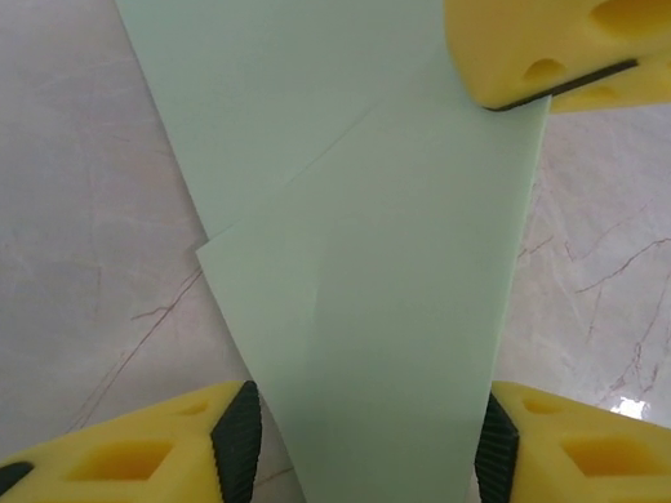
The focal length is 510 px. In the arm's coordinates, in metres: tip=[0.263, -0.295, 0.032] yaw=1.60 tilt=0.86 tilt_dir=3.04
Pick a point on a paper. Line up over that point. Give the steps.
Paper: pixel (368, 294)
Spot straight below the gripper: (362, 409)
Gap right in the image: about 0.001 m
Gap up in the image: about 0.022 m
Image right, in the arm's axes = (cos(yaw), sin(yaw)) = (cos(1.60), sin(1.60)) = (-0.029, 1.000)
Image up, in the arm's axes = (-sin(yaw), cos(yaw)) = (-1.000, -0.029)
Move = gap right * image right + gap up * image up = 0.001 * (-0.029, 1.000) + 0.022 * (-1.000, -0.029) = (-0.022, 0.000) m
Goal = tip + move = (0.263, -0.295) + (-0.022, 0.000) = (0.241, -0.295) m
Length of the move = sqrt((-0.022)^2 + 0.000^2) = 0.022 m
Already lined up (within 0.02 m)? 0.022 >= 0.02, so no
